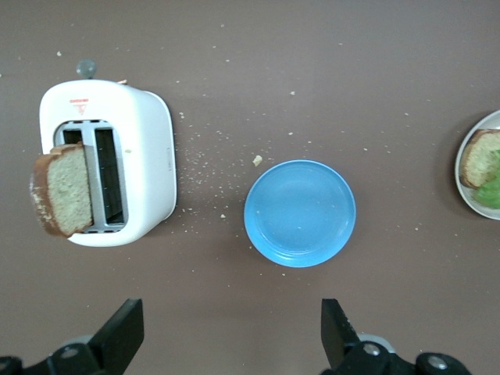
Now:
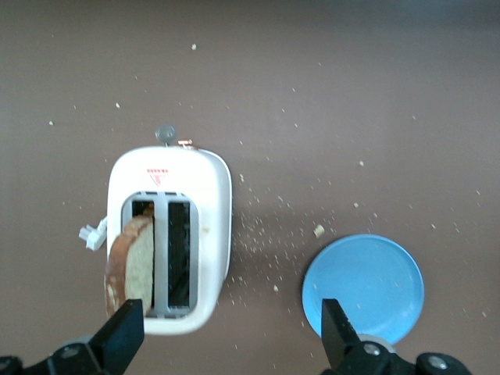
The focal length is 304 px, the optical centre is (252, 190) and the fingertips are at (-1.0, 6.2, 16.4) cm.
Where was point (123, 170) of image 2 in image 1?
[49, 103]
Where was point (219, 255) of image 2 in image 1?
[147, 175]
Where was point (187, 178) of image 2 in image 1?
[107, 105]
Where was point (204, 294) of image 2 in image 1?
[134, 209]
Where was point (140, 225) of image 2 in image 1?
[64, 147]
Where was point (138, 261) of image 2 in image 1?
[65, 177]
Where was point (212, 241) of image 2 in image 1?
[137, 161]
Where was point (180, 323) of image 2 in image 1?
[116, 234]
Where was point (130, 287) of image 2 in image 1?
[57, 197]
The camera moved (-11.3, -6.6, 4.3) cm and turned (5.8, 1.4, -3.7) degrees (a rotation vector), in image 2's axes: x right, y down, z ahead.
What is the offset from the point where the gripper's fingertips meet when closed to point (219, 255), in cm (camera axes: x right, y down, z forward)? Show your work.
Match in image 1: (147, 175)
Lens distortion: small
Corrected for the turn = (147, 175) rotated by (-5.8, -1.4, 3.7) degrees = (139, 199)
Parallax in x = 139 - 219 = -80 px
Pixels from centre = 139 - 252 = -113 px
Depth = (focal length * move right - pixels from centre * move ahead) / parallax = (304 * (-11.3) - (-113) * 4.3) / (-80) = (-3435.2 - (-485.9)) / (-80) = -2949.3 / (-80) = 36.9 cm
Right of the camera = (x - centre x) * depth / focal length = (219 - 252) * 36.9 / 304 = -4.0 cm
Down from the camera = (y - centre y) * depth / focal length = (255 - 190) * 36.9 / 304 = 7.9 cm
Offset = (right, down, depth) - fingertips = (-4.0, 7.9, 36.9) - (-1.0, 6.2, 16.4) = (-3.0, 1.7, 20.5) cm
Between the fingers? no
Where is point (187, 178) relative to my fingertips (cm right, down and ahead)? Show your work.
Match in image 1: (107, 105)
Lens distortion: small
Corrected for the turn = (107, 105) rotated by (-5.8, -1.4, 3.7) degrees = (106, 127)
Parallax in x = 106 - 187 = -81 px
Pixels from centre = 106 - 252 = -146 px
Depth = (focal length * move right - pixels from centre * move ahead) / parallax = (304 * (-11.3) - (-146) * 4.3) / (-81) = (-3435.2 - (-627.8)) / (-81) = -2807.4 / (-81) = 34.7 cm
Right of the camera = (x - centre x) * depth / focal length = (187 - 252) * 34.7 / 304 = -7.4 cm
Down from the camera = (y - centre y) * depth / focal length = (178 - 190) * 34.7 / 304 = -1.4 cm
Offset = (right, down, depth) - fingertips = (-7.4, -1.4, 34.7) - (-1.0, 6.2, 16.4) = (-6.4, -7.6, 18.3) cm
Between the fingers? no
